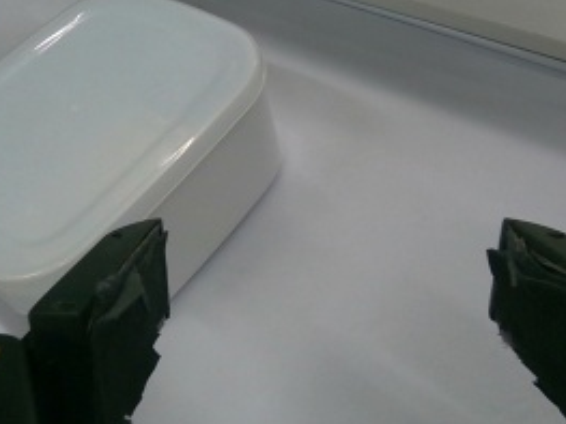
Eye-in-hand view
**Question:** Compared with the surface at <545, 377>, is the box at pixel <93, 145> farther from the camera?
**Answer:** yes

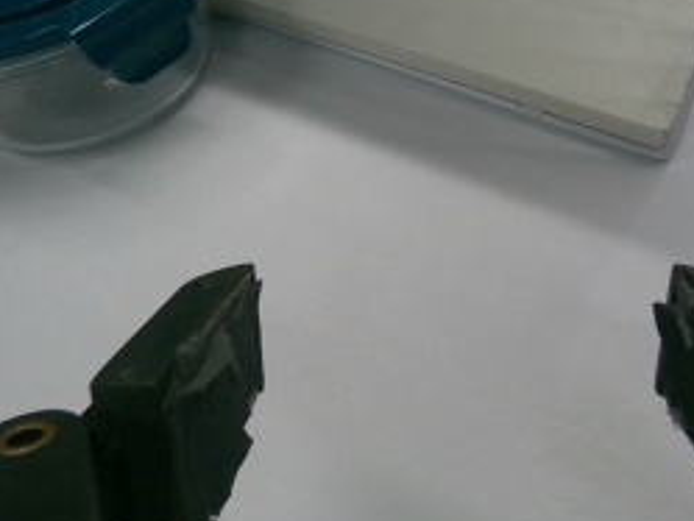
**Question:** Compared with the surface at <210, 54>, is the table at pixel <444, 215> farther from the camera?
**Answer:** no

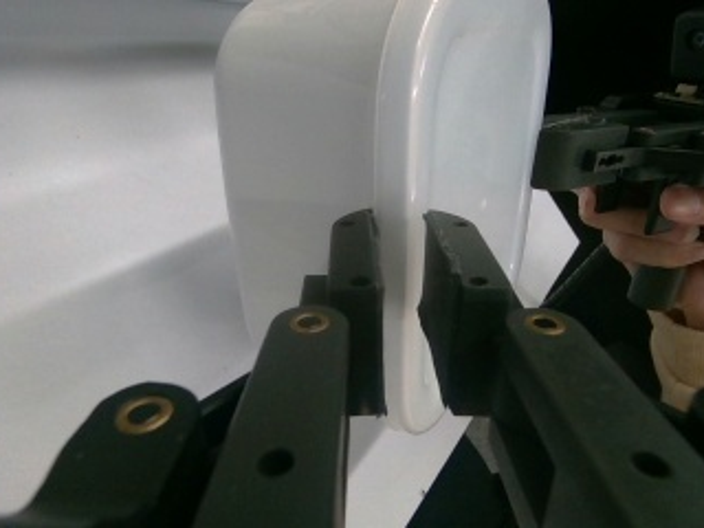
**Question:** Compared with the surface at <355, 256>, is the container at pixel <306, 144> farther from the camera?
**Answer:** yes

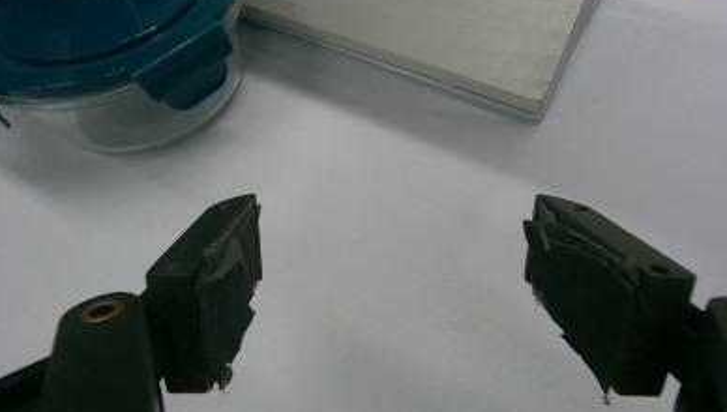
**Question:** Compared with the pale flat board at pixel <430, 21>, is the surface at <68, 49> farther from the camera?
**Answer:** no

